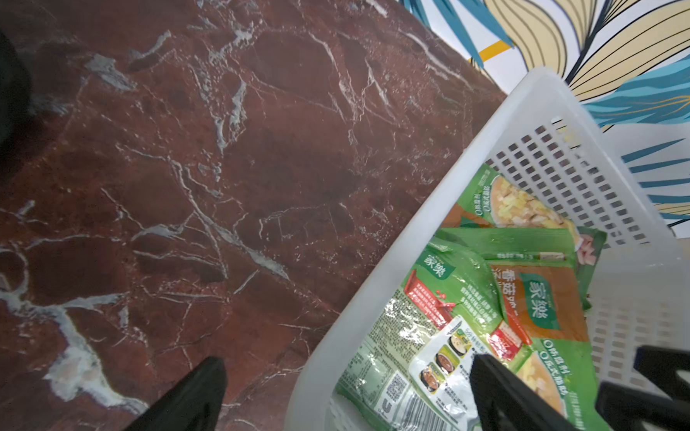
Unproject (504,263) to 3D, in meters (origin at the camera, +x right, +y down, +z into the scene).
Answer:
(0.149, 0.042, 0.240)

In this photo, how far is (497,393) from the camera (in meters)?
0.078

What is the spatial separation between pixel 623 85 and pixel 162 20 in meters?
0.584

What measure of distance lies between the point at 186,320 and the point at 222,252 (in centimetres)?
4.5

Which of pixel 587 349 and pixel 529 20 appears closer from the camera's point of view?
pixel 587 349

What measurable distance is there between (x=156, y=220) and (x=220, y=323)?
0.255ft

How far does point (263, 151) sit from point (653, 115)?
588mm

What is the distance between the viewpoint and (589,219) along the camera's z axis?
0.922 ft

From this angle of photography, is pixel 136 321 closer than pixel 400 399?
Yes

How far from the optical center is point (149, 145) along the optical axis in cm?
18.5

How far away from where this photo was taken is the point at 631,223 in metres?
0.259

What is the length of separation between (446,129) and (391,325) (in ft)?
0.767

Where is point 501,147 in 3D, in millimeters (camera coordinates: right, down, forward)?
(175, -70, 289)

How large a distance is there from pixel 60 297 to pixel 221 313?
8.4 centimetres

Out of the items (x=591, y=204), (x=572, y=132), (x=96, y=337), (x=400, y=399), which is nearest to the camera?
(x=96, y=337)

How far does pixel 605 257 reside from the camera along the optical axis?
0.280m

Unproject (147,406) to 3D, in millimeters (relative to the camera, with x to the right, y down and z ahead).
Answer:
(-114, 103, 150)

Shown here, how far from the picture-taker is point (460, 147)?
324mm

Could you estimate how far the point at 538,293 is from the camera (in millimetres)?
228

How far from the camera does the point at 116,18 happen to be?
0.199 m

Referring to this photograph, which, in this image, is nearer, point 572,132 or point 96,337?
point 96,337

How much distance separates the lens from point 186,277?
0.174 meters

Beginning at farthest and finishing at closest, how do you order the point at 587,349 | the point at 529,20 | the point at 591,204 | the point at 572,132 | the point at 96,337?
the point at 529,20 > the point at 591,204 > the point at 572,132 > the point at 587,349 > the point at 96,337
